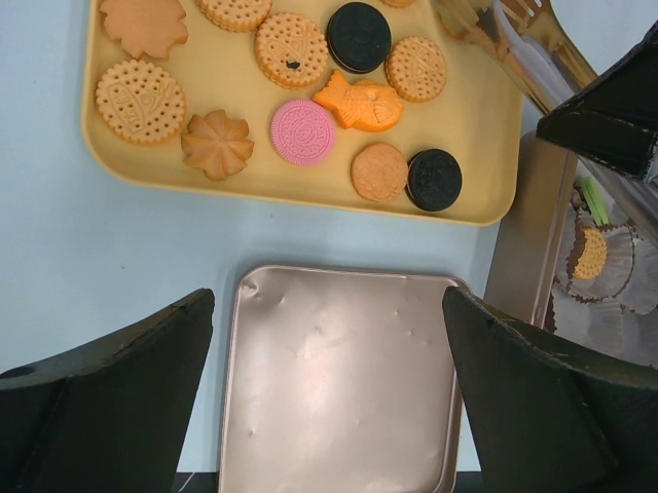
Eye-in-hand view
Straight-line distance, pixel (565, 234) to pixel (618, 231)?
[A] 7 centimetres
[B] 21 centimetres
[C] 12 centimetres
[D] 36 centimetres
[A] 7 centimetres
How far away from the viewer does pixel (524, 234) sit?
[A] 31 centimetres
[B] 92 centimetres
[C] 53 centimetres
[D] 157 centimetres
[A] 31 centimetres
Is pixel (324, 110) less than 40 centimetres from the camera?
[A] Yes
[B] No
[A] Yes
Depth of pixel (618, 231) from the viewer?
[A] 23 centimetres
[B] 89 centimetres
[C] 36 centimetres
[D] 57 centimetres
[C] 36 centimetres
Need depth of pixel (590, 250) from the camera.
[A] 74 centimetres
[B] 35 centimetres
[B] 35 centimetres
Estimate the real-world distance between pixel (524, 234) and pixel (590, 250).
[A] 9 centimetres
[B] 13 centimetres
[A] 9 centimetres
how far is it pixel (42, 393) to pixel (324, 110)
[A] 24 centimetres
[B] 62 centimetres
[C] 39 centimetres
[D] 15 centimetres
[A] 24 centimetres
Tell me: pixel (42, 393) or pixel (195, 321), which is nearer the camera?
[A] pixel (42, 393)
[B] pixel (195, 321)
[A] pixel (42, 393)
